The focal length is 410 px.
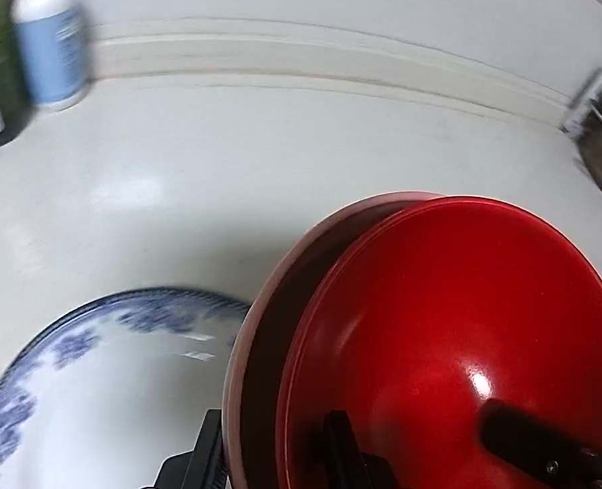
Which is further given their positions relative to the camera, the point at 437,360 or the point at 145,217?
the point at 145,217

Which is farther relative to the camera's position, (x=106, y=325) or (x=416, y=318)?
(x=106, y=325)

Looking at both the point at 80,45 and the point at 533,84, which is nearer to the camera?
the point at 80,45

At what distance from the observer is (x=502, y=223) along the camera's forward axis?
122mm

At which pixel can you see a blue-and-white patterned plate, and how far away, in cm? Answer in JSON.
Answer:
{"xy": [108, 406], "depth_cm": 20.0}

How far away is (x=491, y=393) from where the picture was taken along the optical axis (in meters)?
0.14

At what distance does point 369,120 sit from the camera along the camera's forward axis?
1.371 ft

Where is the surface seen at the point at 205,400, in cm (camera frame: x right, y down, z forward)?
(-5.3, 8.5, 20.9)

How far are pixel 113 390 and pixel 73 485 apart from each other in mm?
60

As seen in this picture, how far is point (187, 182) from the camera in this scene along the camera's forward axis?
1.021ft

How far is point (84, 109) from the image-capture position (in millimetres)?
343

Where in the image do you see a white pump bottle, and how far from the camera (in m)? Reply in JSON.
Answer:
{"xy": [47, 37], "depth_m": 0.267}

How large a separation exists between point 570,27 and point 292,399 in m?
0.62

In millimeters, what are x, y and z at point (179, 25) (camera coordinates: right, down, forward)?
(-118, -231, 368)

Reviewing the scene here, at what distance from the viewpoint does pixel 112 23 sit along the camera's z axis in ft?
1.12

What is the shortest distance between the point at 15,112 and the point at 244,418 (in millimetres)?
354

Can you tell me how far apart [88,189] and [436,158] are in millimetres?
331

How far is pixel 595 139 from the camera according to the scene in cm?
51.7

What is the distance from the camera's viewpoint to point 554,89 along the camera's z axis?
0.53m
